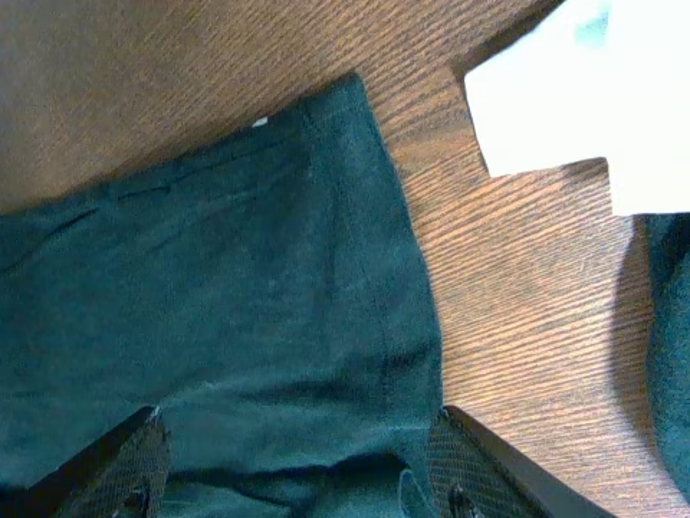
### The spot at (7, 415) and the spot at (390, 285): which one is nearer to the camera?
the spot at (390, 285)

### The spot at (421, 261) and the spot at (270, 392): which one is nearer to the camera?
the spot at (421, 261)

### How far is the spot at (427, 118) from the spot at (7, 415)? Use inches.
14.6 in

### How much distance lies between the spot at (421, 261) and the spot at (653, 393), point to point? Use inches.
3.4 in

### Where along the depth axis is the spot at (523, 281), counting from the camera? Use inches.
6.8 in

